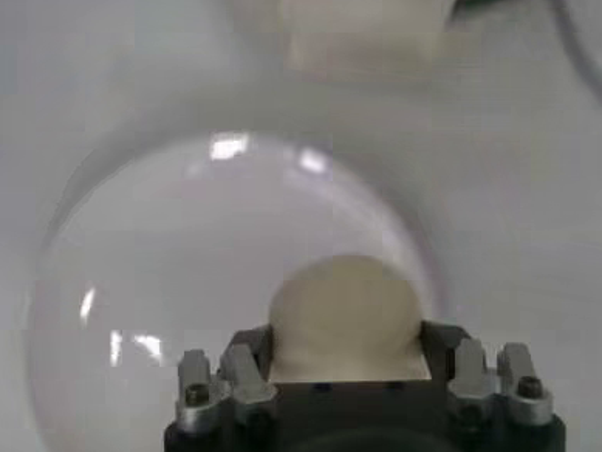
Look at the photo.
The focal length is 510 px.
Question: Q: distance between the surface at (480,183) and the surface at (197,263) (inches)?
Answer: ~9.7 inches.

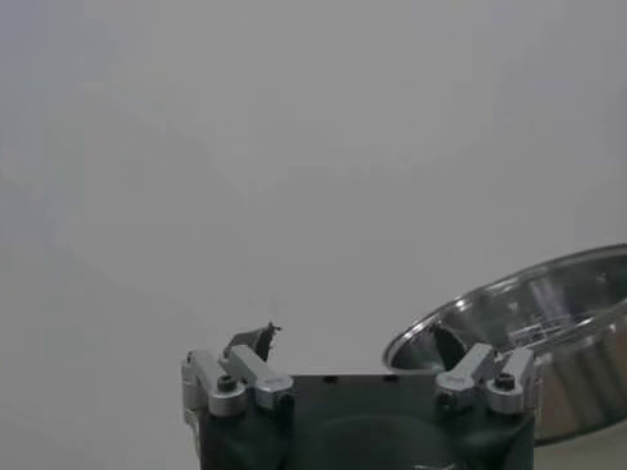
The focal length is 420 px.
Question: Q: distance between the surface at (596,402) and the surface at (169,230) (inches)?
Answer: ~25.0 inches.

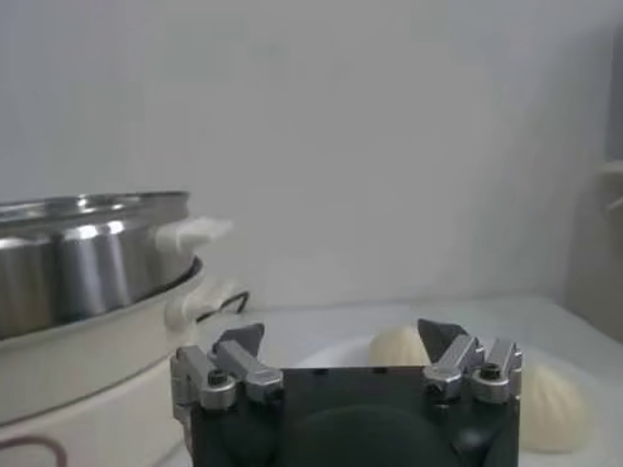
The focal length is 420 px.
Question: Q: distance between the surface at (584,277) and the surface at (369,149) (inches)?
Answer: ~17.8 inches.

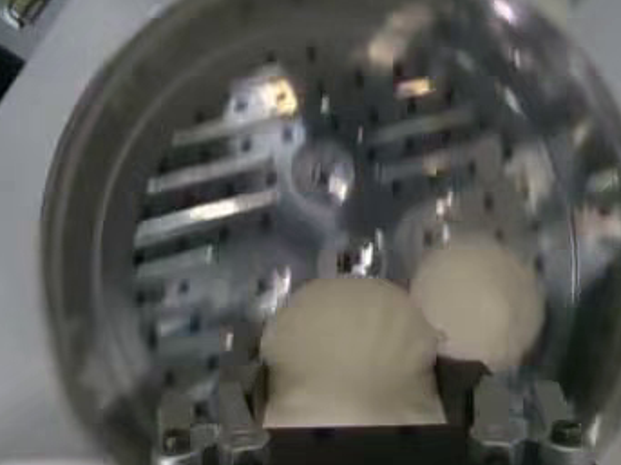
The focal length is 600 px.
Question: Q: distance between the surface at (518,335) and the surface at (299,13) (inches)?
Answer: ~8.3 inches.

